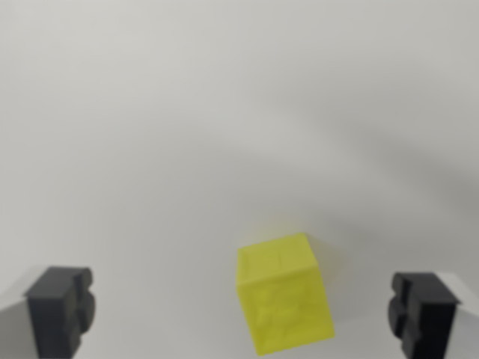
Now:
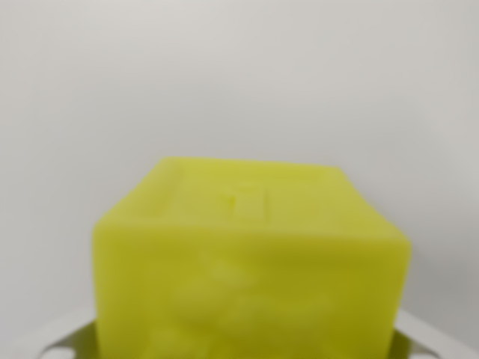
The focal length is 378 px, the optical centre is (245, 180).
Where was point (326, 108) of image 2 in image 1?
[330, 216]
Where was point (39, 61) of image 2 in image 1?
[113, 252]
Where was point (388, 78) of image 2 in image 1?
[369, 181]
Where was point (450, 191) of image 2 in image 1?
[450, 244]
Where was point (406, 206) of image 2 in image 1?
[419, 266]
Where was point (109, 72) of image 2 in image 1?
[164, 243]
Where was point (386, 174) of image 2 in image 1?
[394, 247]
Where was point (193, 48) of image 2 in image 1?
[218, 208]
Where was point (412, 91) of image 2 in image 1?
[391, 184]
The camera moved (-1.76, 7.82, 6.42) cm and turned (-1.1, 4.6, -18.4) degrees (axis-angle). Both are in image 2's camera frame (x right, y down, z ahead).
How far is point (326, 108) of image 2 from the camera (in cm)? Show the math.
Same point in image 1: (330, 216)
Lens distortion: small
With the camera's turn undone = (330, 216) rotated by (1.1, -4.6, 18.4) degrees = (285, 228)
Shift in y = 228 - 108 = 120 px
Pixels from centre = 228 - 180 = 48 px
Depth = (focal length · move down - pixels from centre · move ahead) / shift = (378 · 7.82 - 48 · 6.42) / 120 = (2955.96 - 308.16) / 120 = 2647.8 / 120 = 22.1 cm
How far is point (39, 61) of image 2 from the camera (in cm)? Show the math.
Same point in image 1: (113, 252)
Lens distortion: small
With the camera's turn undone = (113, 252) rotated by (1.1, -4.6, 18.4) degrees = (63, 195)
Shift in y = 195 - 61 = 134 px
Pixels from centre = 195 - 180 = 15 px
Depth = (focal length · move down - pixels from centre · move ahead) / shift = (378 · 7.82 - 15 · 6.42) / 134 = (2955.96 - 96.3) / 134 = 2859.66 / 134 = 21.3 cm
